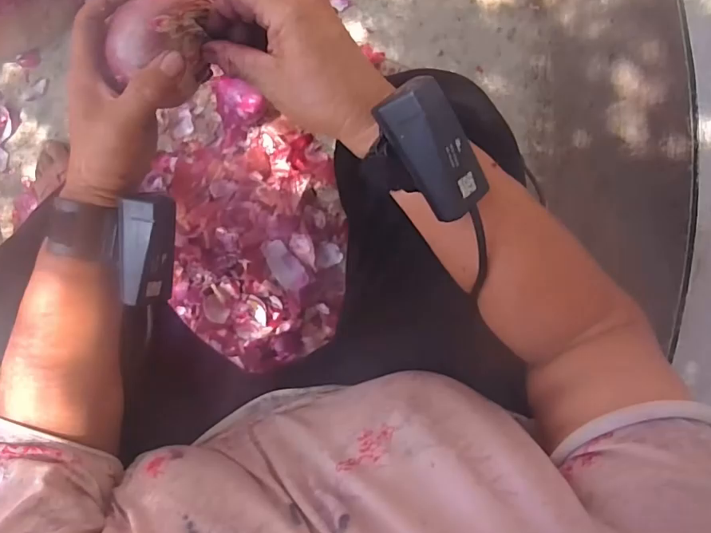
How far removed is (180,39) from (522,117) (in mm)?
712

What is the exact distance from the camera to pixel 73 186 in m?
0.265

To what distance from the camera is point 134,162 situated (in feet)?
0.894

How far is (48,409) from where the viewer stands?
27.1 cm

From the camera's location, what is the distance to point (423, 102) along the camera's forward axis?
8.58 inches

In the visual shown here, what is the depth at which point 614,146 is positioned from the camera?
26.67 inches

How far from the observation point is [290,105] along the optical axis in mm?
269

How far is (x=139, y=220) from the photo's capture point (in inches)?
10.35

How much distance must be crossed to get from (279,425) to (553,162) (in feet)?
2.360

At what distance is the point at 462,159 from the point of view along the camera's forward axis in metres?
0.237

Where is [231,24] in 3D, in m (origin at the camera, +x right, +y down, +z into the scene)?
(-0.075, -0.157, 0.282)

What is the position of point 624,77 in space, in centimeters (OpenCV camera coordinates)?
(43.4, -27.0, 63.8)

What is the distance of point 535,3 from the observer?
2.583 feet

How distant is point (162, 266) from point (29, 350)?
112mm

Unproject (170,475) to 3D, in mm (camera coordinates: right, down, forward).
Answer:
(-105, 130, 263)

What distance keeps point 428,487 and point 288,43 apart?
0.805 ft
